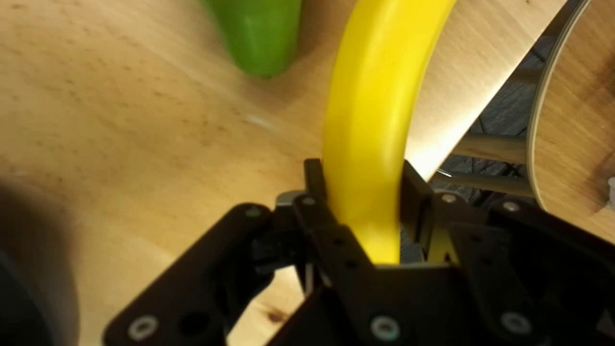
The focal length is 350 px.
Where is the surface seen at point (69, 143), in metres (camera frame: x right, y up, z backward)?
(-0.115, 0.015, -0.170)

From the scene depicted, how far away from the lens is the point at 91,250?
185 millimetres

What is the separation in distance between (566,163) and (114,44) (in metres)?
0.42

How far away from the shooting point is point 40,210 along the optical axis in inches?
6.90

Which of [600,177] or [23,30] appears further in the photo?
[600,177]

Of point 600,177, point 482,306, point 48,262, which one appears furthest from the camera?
point 600,177

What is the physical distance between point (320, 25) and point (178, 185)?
10.9 cm

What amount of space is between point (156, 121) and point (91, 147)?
0.03 meters

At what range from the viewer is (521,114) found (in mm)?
1262

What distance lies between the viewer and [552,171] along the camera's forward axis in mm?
368

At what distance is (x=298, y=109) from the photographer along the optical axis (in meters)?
0.18

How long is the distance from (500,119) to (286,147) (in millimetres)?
1285

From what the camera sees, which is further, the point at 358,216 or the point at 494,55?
the point at 494,55

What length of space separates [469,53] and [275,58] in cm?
11.2

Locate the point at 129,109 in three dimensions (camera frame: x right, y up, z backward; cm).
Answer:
(-8.6, 3.1, -17.0)

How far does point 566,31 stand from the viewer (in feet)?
0.97

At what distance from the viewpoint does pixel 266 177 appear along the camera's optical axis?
0.630 feet

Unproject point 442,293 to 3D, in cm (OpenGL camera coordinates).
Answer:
(3.2, -2.9, -8.5)

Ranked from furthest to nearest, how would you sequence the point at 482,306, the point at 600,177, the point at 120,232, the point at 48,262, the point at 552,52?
1. the point at 600,177
2. the point at 552,52
3. the point at 120,232
4. the point at 48,262
5. the point at 482,306

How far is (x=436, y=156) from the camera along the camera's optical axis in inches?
8.20

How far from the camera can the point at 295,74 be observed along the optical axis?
18.0cm

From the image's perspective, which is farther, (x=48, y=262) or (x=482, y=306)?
(x=48, y=262)
